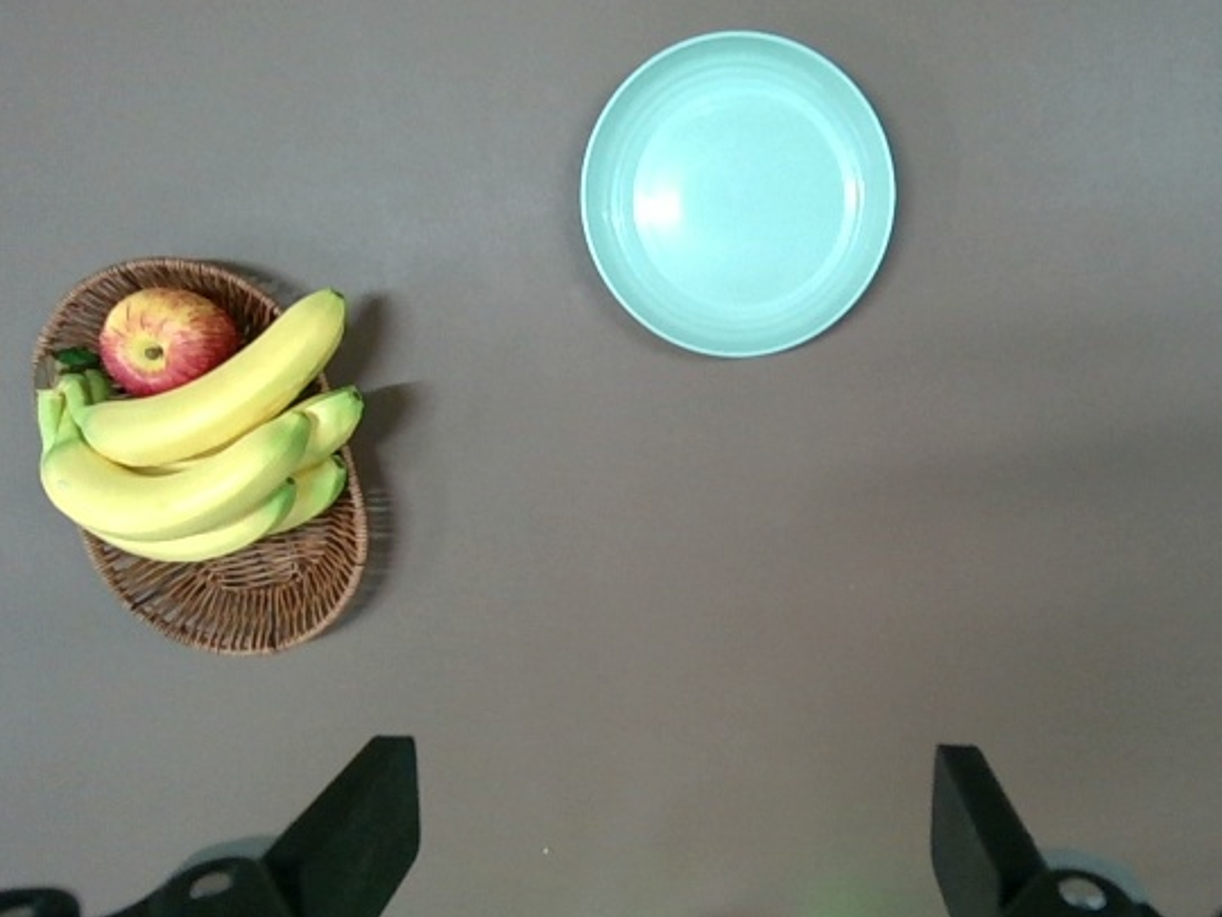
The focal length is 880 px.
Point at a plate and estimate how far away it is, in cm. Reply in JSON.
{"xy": [736, 186], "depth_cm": 57.1}
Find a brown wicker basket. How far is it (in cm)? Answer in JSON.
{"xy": [263, 598], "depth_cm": 63.6}
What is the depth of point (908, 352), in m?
0.598
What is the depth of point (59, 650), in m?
0.661
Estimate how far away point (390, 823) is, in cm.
13.9
